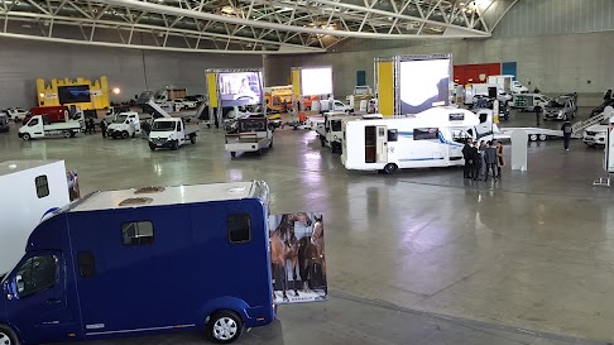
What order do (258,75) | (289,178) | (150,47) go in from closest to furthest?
(289,178)
(258,75)
(150,47)

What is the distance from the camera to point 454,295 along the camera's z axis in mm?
9083

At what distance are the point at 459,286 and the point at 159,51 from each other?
61.2 metres

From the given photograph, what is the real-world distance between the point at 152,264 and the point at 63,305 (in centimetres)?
133

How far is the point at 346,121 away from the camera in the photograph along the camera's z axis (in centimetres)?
2047

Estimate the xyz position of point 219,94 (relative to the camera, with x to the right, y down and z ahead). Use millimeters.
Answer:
(-6039, -5390, 37357)

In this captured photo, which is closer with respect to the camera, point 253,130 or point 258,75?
point 253,130

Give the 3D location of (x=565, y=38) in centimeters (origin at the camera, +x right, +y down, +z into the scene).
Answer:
(2202, -1142, 4648)

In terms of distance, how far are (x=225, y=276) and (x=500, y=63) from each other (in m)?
49.2

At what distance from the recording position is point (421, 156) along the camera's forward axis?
2022cm

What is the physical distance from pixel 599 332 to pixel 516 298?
4.64 ft

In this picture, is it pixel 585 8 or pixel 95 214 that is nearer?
pixel 95 214

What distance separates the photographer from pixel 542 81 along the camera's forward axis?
48.7 m

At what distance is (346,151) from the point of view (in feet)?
67.0

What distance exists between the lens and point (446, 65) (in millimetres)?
26071

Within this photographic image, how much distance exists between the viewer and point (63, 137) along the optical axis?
39.3 metres

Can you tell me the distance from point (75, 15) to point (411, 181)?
42.8 m

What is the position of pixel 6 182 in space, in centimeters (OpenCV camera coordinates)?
(-570, 19, 1030)

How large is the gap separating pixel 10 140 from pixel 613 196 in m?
35.8

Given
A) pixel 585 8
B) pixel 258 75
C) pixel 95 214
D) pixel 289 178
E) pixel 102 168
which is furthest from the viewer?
pixel 585 8

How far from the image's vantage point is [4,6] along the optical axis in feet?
144

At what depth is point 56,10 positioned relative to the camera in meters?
47.3

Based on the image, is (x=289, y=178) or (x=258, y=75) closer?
(x=289, y=178)
